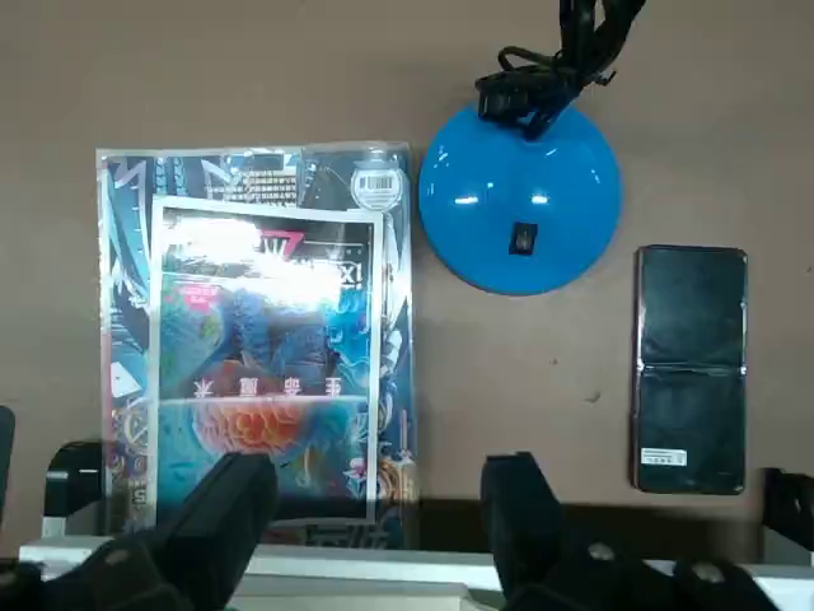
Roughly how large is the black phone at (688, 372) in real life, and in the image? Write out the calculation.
True size ≈ 16.7 cm
Endpoints: (687, 492), (690, 247)
Size in pixels = √((690 - 687)² + (492 - 247)²) = 245 px
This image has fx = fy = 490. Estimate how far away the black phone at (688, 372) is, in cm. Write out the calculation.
Depth = focal length × true size / size in pixels = 490 × 16.7 / 245 = 33.4 cm
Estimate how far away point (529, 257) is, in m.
0.33
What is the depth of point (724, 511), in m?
0.34
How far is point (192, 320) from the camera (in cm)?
30.1
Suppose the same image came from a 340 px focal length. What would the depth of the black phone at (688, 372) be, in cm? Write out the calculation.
Depth = focal length × true size / size in pixels = 340 × 16.7 / 245 = 23.2 cm
